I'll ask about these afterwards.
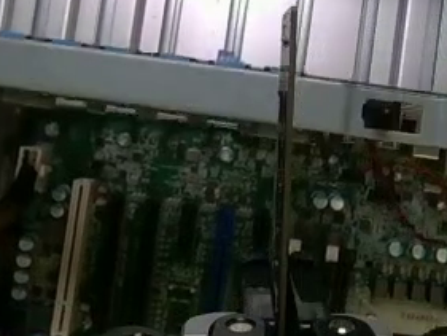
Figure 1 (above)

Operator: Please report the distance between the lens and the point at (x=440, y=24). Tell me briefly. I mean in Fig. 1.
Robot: Maybe 0.365 meters.
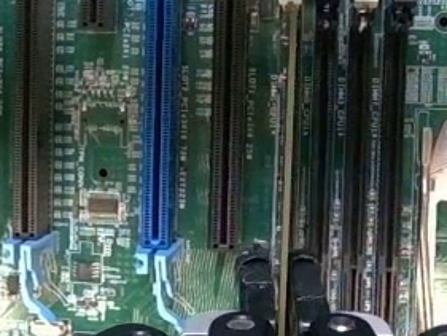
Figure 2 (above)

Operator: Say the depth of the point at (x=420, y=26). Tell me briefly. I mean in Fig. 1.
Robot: 0.365 meters.
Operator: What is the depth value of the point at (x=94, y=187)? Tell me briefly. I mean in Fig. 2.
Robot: The camera is 0.201 meters from the point at (x=94, y=187).
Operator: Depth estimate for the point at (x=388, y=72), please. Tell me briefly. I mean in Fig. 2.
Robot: The camera is 0.181 meters from the point at (x=388, y=72).
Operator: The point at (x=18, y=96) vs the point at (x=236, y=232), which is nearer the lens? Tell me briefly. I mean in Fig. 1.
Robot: The point at (x=18, y=96), by the look of it.
